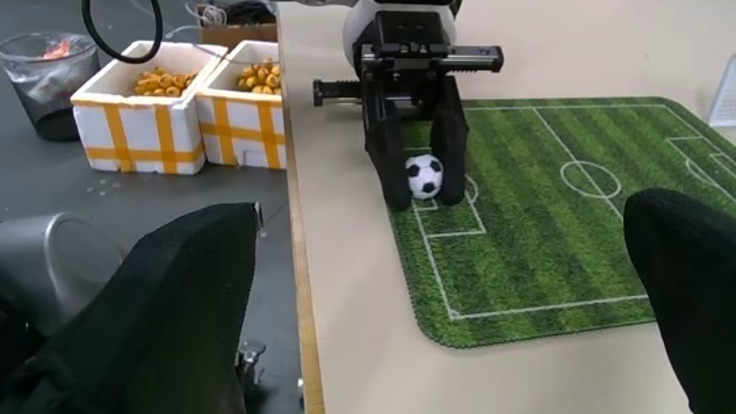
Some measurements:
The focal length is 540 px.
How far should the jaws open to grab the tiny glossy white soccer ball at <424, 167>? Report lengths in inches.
I'd estimate 0.6 in.
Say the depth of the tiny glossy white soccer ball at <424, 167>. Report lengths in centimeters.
26.0 cm, roughly.
